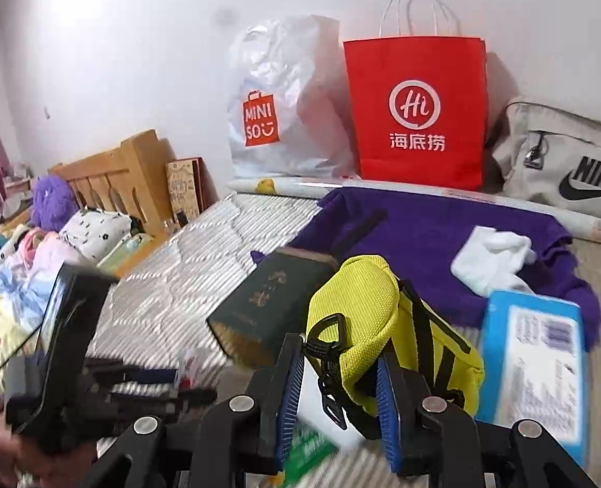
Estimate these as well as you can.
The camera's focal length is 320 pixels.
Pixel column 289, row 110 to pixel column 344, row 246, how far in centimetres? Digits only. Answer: 26.4
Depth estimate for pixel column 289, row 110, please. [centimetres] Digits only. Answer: 51.9
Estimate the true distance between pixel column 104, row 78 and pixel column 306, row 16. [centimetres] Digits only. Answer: 99.0
